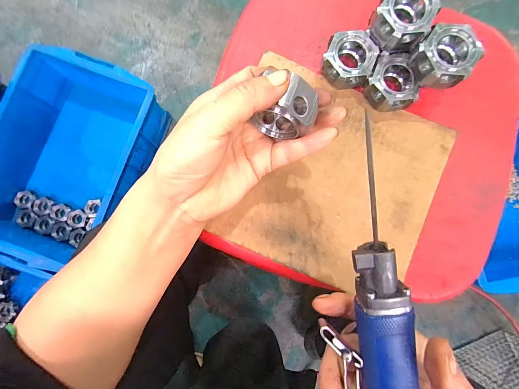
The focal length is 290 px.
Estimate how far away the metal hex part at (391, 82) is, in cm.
26.5
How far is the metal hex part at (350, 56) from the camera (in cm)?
26.9
